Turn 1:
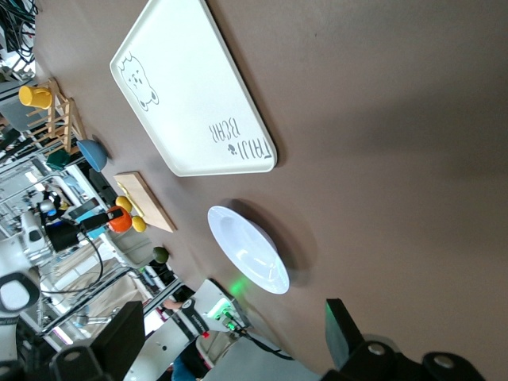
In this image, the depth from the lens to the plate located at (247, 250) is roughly 67.6 centimeters.
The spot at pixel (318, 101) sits 31.5 centimeters from the camera.
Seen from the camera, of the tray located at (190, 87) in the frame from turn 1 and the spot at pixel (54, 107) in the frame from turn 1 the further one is the spot at pixel (54, 107) in the frame from turn 1.
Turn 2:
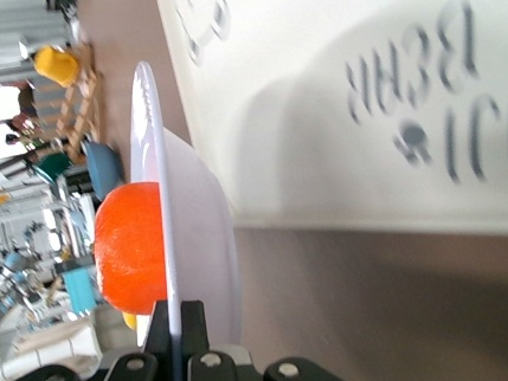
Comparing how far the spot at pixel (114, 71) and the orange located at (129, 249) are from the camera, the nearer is the orange located at (129, 249).
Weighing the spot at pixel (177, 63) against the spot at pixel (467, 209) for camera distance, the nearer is the spot at pixel (467, 209).
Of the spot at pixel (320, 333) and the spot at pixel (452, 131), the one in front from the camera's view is the spot at pixel (452, 131).
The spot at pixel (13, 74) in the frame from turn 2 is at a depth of 124.7 centimeters.
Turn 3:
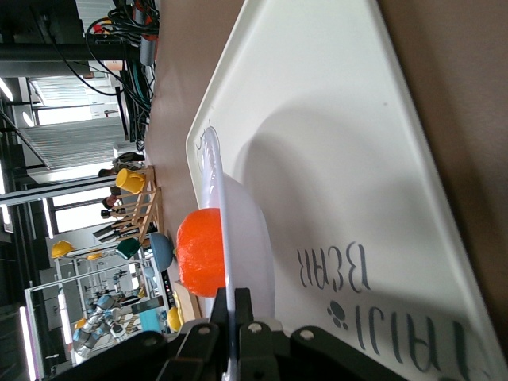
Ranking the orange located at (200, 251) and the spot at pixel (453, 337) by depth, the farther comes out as the orange located at (200, 251).
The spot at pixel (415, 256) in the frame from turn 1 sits 34.2 centimeters from the camera.
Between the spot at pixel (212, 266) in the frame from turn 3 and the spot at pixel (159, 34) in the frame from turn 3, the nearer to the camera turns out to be the spot at pixel (212, 266) in the frame from turn 3.
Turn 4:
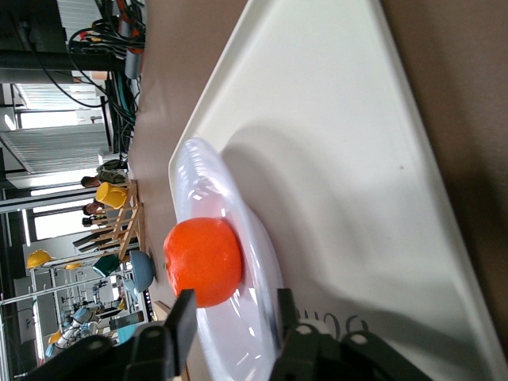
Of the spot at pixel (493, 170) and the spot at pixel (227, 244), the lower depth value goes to the spot at pixel (493, 170).
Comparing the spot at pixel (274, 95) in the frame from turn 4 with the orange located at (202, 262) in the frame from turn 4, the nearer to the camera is the spot at pixel (274, 95) in the frame from turn 4.
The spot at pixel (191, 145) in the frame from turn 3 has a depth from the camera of 46.4 centimeters.
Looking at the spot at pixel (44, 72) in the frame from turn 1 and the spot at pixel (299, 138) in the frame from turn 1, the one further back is the spot at pixel (44, 72) in the frame from turn 1.
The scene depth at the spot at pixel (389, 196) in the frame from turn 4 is 12.1 centimeters.
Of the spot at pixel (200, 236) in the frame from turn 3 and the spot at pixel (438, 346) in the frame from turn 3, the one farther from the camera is the spot at pixel (200, 236) in the frame from turn 3.
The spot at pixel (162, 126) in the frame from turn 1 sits 62.4 centimeters from the camera.
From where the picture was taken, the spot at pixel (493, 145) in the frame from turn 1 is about 22.3 centimeters away.
